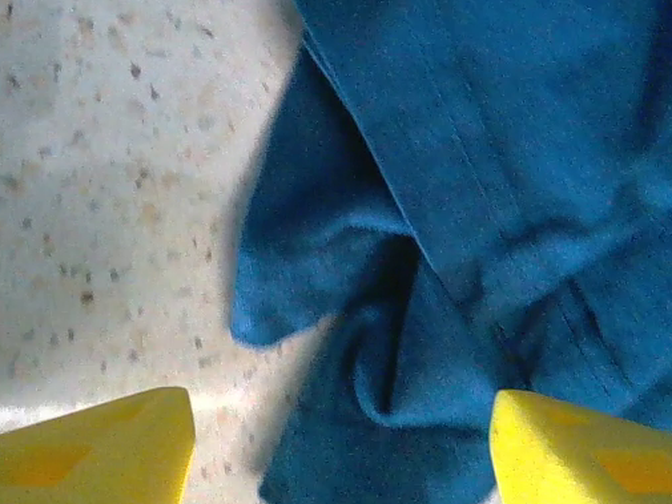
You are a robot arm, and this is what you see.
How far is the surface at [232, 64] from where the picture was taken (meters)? 0.105 m
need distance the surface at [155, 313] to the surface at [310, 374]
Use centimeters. 4.7 cm
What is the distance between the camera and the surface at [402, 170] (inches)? 4.6 in
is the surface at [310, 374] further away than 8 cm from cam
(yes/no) yes
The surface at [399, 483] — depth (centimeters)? 14.6 cm
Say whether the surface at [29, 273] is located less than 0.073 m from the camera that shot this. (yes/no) no
